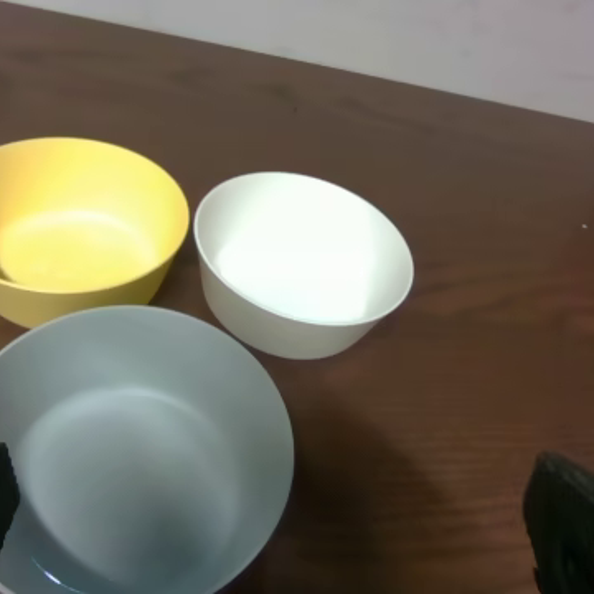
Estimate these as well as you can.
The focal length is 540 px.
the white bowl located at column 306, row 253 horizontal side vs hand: right
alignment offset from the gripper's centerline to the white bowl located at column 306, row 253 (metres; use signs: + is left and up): [-0.03, -0.05]
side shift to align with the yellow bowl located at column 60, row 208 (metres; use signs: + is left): +0.12
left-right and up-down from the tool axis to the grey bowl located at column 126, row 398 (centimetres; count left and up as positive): [+6, -8]
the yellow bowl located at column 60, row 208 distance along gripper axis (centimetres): 24
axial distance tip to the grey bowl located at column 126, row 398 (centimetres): 13
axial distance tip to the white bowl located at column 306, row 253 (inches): 10
